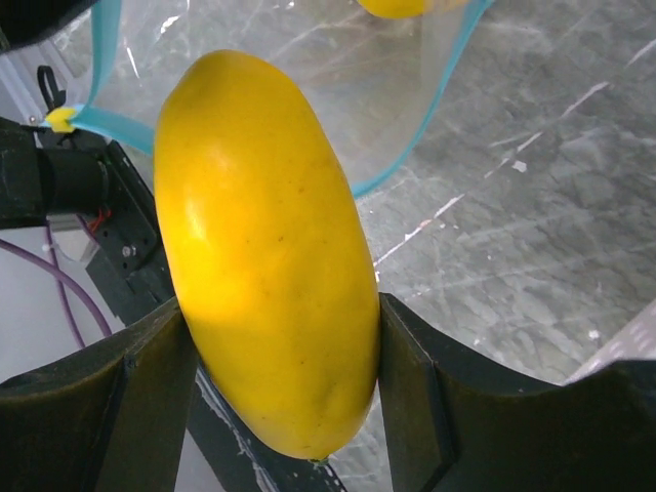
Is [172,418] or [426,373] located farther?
[172,418]

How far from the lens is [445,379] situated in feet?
0.242

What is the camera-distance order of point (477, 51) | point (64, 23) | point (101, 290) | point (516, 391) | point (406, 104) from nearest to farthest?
point (516, 391) → point (64, 23) → point (477, 51) → point (406, 104) → point (101, 290)

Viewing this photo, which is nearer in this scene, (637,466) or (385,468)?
(637,466)

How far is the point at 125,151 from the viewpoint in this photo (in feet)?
1.405

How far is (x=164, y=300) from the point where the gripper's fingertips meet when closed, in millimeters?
309

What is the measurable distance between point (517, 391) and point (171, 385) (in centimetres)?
7.8

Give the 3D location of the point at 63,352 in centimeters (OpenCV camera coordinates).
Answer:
(-31.4, 12.6, 51.0)

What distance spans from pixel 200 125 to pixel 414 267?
237mm

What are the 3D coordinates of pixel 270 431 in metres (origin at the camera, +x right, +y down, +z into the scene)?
(-0.016, 0.051, 0.121)

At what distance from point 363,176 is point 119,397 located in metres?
0.269

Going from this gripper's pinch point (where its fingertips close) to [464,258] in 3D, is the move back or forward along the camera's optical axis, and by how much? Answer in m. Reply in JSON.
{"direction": "forward", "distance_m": 0.154}

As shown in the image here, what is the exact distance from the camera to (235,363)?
111mm

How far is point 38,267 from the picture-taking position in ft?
1.677

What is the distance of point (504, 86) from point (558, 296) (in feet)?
0.443

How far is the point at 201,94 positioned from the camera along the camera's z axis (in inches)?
4.22

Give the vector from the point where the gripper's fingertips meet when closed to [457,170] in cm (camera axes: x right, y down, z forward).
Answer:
(9.8, -6.8, 14.9)

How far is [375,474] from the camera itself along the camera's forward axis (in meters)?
0.351

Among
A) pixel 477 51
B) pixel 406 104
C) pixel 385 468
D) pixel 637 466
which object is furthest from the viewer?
pixel 385 468

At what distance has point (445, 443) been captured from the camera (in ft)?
0.231

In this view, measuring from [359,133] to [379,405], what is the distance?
0.673 feet

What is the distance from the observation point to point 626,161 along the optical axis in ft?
0.849

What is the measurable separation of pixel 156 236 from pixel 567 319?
0.340m

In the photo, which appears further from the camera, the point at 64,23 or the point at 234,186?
the point at 64,23

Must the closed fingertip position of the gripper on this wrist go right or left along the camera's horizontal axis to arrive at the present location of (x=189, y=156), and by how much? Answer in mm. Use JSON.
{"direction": "left", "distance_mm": 20}

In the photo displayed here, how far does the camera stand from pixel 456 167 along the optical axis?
0.298m

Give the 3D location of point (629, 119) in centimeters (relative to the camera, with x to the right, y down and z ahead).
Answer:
(17.0, -7.1, 25.6)
